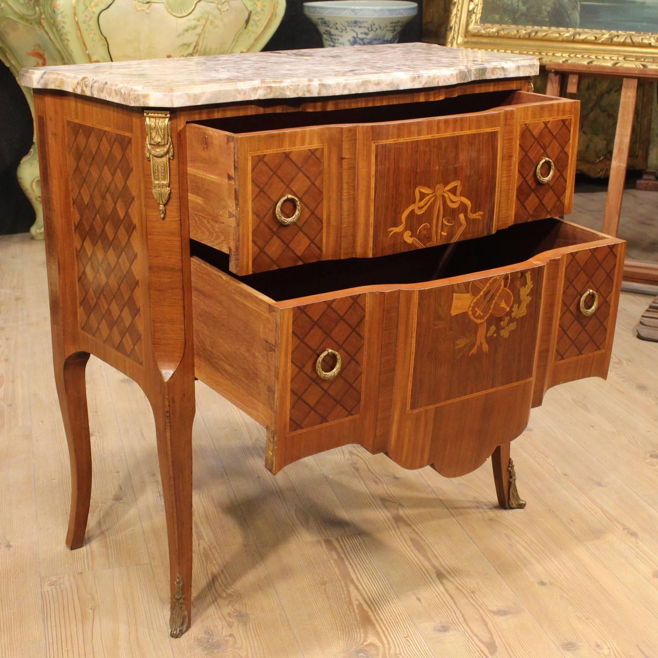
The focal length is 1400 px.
- the pink and beige marble slab z-depth: 7 feet.
- measured depth of the open bottom drawer seen at <408, 340>: 7 feet.
- pixel <618, 493> z-depth: 8 feet.
- depth of pixel <160, 554>: 8 feet.
- measured depth of pixel <311, 275>: 8 feet.
- depth of pixel <240, 484>: 8 feet.
